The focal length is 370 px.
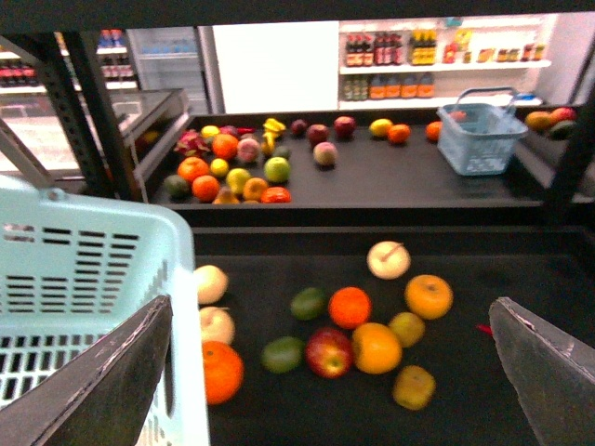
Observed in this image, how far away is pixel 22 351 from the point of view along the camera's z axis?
0.412 meters

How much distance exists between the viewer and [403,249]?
34.58 inches

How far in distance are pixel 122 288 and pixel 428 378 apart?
0.501 metres

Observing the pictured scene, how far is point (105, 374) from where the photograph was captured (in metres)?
0.071

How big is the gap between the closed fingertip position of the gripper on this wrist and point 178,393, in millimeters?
219

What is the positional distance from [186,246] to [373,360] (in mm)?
431

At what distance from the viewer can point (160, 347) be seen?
93mm

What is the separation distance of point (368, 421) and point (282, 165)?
0.899 m

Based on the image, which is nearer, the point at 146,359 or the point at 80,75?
the point at 146,359

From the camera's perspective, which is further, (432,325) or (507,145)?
(507,145)

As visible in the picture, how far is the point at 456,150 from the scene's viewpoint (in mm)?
1277

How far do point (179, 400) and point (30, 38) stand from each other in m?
0.721

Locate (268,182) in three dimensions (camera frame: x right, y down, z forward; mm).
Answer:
(-105, -161, 1325)

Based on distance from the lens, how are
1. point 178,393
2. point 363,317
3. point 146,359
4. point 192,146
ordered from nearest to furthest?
1. point 146,359
2. point 178,393
3. point 363,317
4. point 192,146

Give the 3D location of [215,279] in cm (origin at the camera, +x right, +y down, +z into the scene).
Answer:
(-18.1, 11.3, 81.2)

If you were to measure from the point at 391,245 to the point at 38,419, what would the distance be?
0.853 meters

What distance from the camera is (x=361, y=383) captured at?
0.654m

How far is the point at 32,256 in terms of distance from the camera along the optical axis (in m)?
0.366

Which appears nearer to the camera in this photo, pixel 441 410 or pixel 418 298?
pixel 441 410

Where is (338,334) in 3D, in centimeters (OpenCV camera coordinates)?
(7.5, 19.7, 67.8)

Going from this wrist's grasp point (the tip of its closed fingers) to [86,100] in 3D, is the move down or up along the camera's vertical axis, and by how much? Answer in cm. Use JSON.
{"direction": "up", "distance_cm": 28.6}

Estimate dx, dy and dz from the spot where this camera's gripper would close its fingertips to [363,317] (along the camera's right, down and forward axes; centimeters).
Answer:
(12.2, 15.4, 62.8)

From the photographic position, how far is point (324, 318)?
0.778 metres

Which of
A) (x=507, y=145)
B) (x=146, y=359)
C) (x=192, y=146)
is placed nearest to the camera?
(x=146, y=359)

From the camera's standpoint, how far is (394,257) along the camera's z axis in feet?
2.754

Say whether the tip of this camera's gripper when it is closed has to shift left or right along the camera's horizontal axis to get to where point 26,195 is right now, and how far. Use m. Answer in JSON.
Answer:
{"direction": "left", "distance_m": 0.246}

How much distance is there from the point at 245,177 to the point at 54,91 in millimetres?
632
